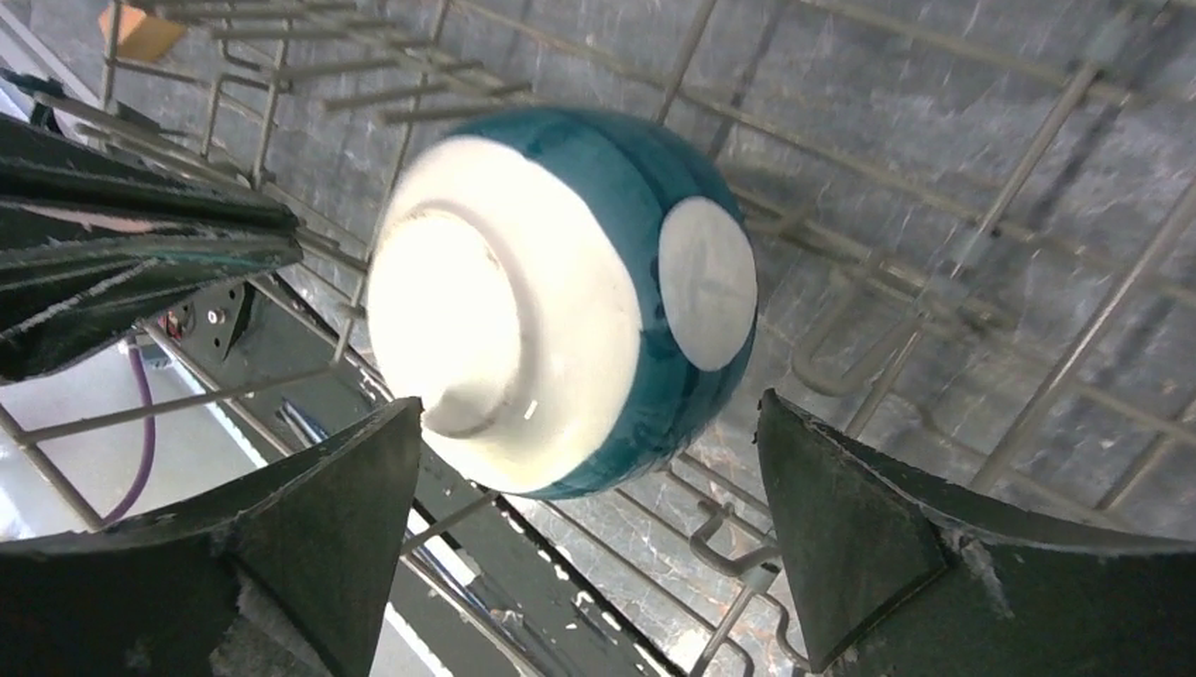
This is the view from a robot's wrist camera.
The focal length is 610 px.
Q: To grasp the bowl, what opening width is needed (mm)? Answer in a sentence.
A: The real-world width of the bowl is close to 103 mm.
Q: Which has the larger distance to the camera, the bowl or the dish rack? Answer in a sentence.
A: Of the bowl and the dish rack, the one sitting further away is the dish rack.
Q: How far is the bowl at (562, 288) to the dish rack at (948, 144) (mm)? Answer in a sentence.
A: Between the bowl at (562, 288) and the dish rack at (948, 144), the distance is 156 mm.
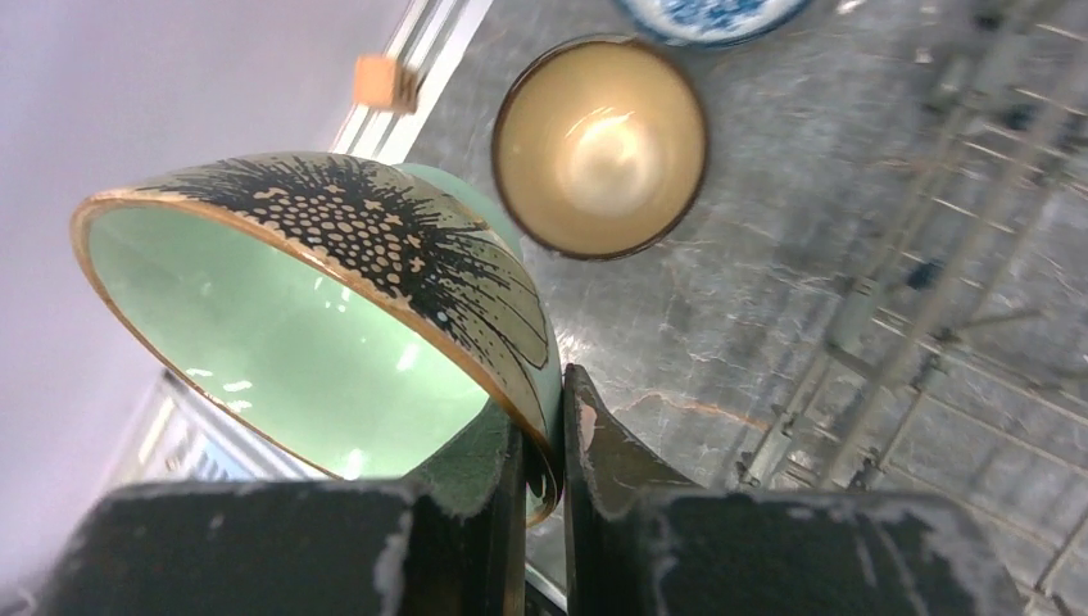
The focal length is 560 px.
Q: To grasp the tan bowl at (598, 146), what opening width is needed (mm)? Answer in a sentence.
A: The real-world width of the tan bowl at (598, 146) is close to 109 mm.
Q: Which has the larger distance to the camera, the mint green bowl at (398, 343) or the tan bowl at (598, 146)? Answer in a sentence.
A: Of the mint green bowl at (398, 343) and the tan bowl at (598, 146), the one sitting further away is the tan bowl.
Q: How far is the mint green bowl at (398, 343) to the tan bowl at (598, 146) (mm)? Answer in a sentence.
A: Between the mint green bowl at (398, 343) and the tan bowl at (598, 146), the distance is 197 mm.
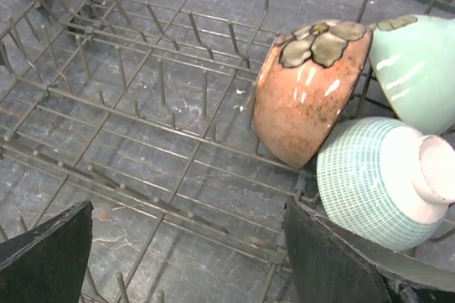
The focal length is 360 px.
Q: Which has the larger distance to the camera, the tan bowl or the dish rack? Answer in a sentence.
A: Of the tan bowl and the dish rack, the one sitting further away is the dish rack.
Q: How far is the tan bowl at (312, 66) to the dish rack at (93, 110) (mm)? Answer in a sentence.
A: Between the tan bowl at (312, 66) and the dish rack at (93, 110), the distance is 281 mm.
